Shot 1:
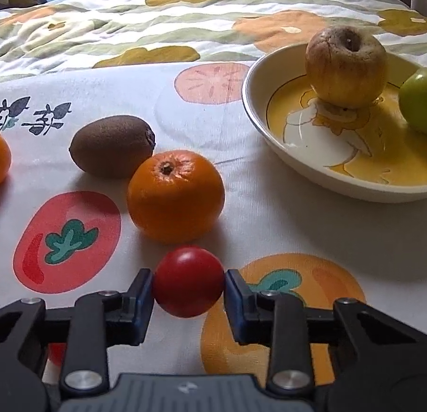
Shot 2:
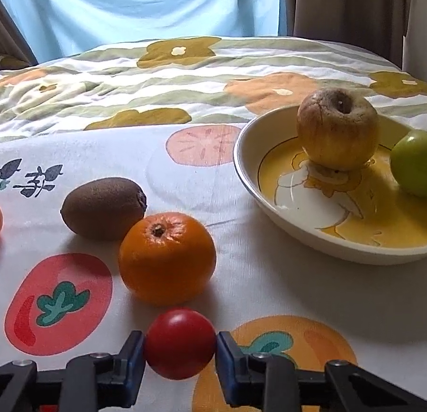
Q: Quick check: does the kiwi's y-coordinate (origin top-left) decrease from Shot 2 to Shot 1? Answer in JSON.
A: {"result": "yes"}
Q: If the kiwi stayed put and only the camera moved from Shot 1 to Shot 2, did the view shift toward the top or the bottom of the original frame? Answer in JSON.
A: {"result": "the top"}
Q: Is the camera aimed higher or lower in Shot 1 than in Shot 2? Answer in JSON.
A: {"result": "lower"}
